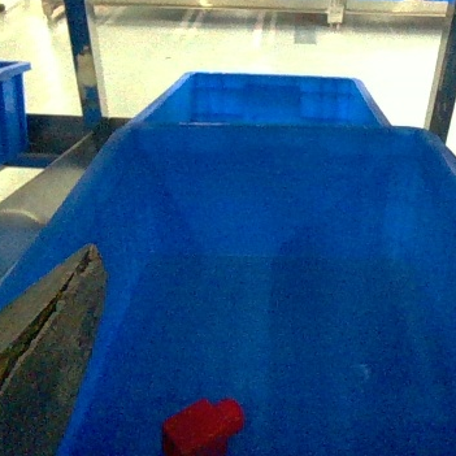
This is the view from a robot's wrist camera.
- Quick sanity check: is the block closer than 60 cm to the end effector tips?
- Yep
